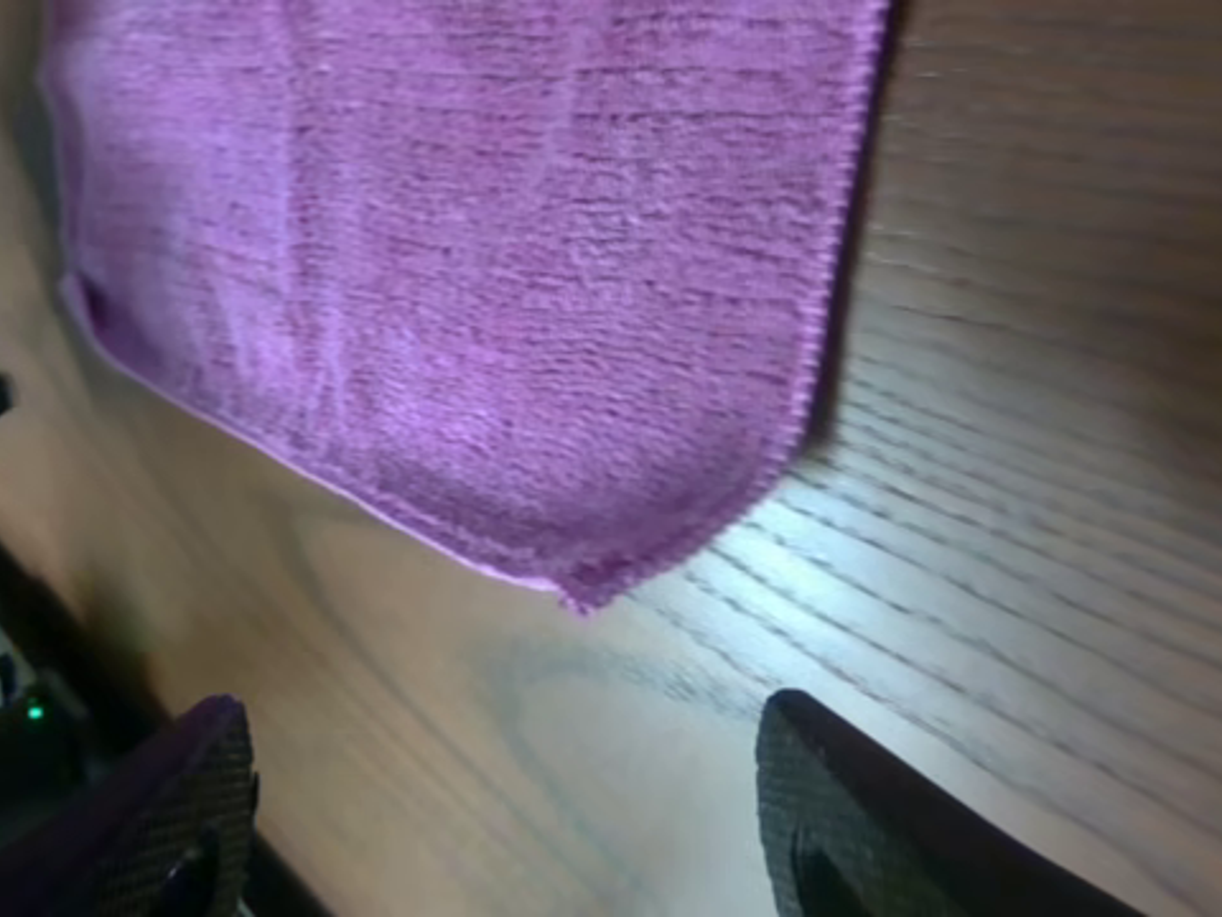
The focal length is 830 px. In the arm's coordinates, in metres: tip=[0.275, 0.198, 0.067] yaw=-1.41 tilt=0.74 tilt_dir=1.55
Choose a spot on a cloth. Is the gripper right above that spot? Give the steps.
Cloth: pixel (454, 220)
Where the gripper would land: (786, 547)
Gap right in the image: about -0.082 m
Gap up in the image: about 0.056 m
Image right, in the arm's axes = (cos(yaw), sin(yaw)) = (cos(-1.41), sin(-1.41)) = (0.160, -0.987)
Image up, in the arm's axes = (-sin(yaw), cos(yaw)) = (0.987, 0.160)
Move = gap right * image right + gap up * image up = -0.082 * (0.160, -0.987) + 0.056 * (0.987, 0.160) = (0.042, 0.090) m
Target = tip + move = (0.275, 0.198) + (0.042, 0.090) = (0.317, 0.288) m
Length of the move = sqrt(0.042^2 + 0.090^2) = 0.099 m
Lined up (within 0.02 m)? 0.099 >= 0.02, so no
